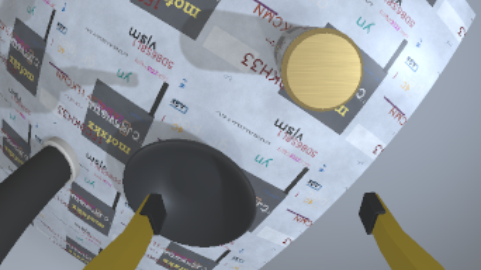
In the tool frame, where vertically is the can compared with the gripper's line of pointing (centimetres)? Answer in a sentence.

Offset is 5 cm up.

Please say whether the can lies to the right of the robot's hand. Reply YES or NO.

YES.

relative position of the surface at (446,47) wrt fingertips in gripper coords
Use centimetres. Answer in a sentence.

Travel 27 cm right, 8 cm up and 21 cm forward.

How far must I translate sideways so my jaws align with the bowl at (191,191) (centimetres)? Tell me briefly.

11 cm left, approximately.

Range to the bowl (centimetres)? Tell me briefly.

Maybe 36 cm.

